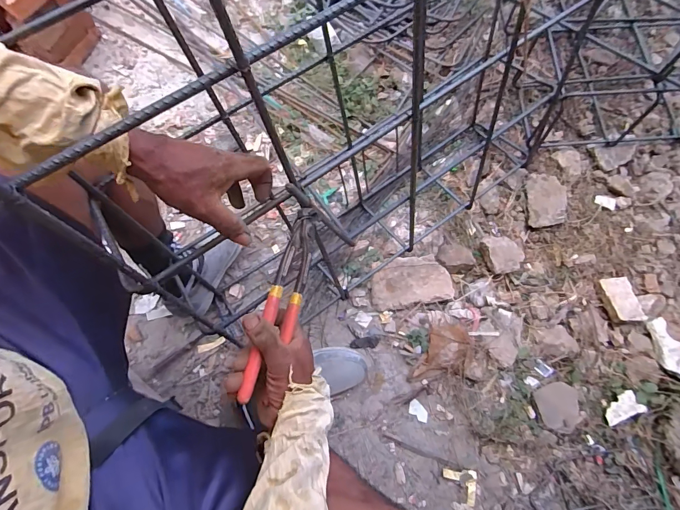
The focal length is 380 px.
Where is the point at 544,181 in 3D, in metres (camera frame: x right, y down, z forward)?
(0.494, -0.177, 0.918)

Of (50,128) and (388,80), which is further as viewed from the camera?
(388,80)

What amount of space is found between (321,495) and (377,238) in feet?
2.043

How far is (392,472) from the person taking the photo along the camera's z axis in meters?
0.733

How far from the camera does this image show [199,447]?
44.3 centimetres

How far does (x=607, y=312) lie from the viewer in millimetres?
838

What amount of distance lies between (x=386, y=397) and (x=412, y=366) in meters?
0.083

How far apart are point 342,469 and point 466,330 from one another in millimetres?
449

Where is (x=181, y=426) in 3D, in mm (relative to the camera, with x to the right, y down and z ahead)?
(-193, 208, 463)

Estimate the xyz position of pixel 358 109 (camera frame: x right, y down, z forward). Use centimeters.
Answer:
(4.8, -38.9, 101.7)

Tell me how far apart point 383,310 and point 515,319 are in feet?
0.951

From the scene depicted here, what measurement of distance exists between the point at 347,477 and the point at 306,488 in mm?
138

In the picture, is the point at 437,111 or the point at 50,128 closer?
the point at 50,128

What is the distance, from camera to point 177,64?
3.375 ft

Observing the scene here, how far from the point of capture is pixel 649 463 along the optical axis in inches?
29.77

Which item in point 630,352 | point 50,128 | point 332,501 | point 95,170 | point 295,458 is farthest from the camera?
point 630,352

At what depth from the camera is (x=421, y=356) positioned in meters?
0.802

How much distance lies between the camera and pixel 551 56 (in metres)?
1.079

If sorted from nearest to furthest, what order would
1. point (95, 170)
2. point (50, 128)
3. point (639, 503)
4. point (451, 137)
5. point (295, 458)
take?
point (50, 128)
point (295, 458)
point (95, 170)
point (639, 503)
point (451, 137)

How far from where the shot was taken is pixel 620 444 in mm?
761

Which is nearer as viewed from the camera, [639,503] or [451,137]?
[639,503]

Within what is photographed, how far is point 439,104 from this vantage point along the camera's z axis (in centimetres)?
99.4

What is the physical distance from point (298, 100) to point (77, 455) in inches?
36.06
